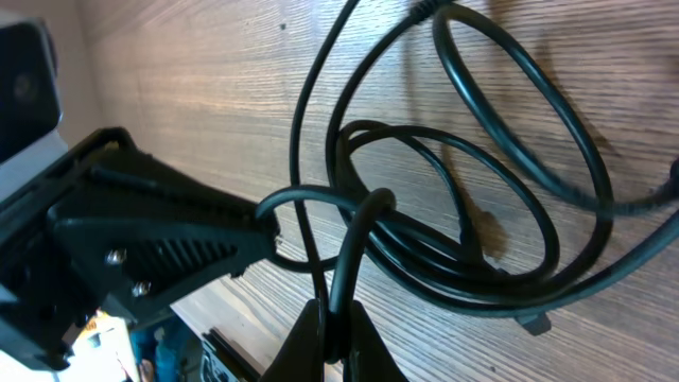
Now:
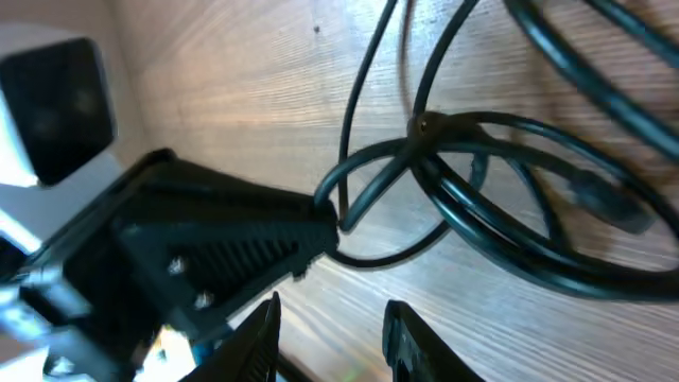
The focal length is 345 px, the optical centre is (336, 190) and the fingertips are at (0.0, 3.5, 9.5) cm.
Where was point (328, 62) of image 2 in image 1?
[291, 58]
